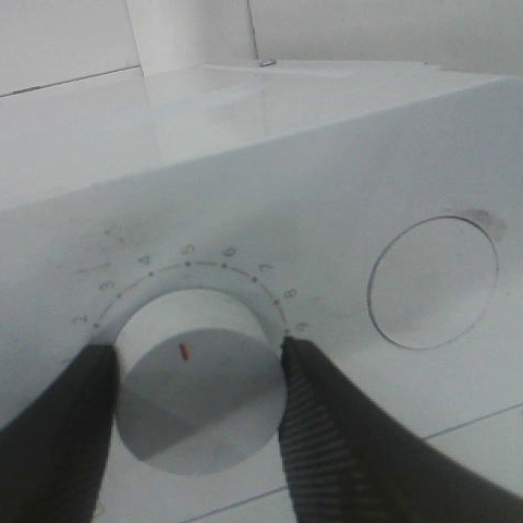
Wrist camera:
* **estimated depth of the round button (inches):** 5.2
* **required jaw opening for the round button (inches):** 1.4
